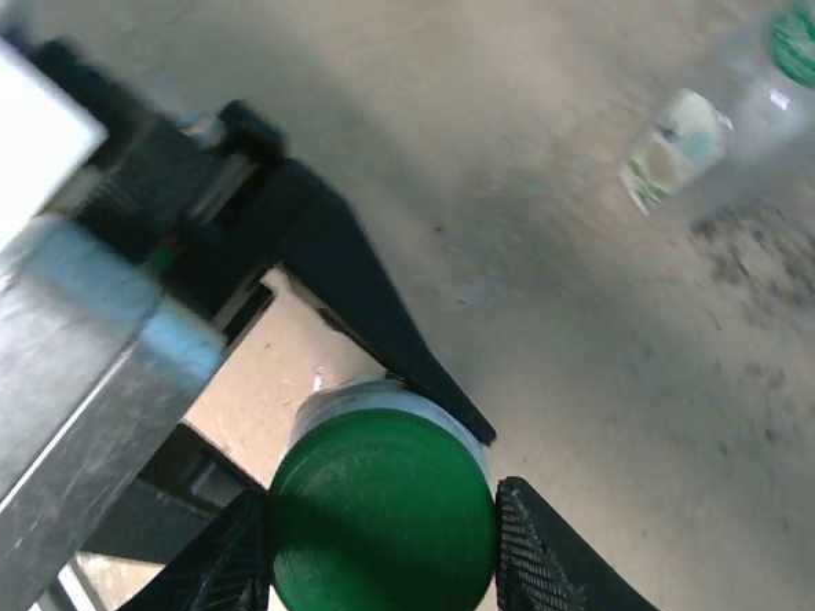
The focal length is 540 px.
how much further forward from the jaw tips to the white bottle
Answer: Around 16.2 cm to go.
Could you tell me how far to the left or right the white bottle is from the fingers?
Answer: Just about 14.3 cm right.
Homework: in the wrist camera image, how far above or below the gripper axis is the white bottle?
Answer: Roughly 4.3 cm up.
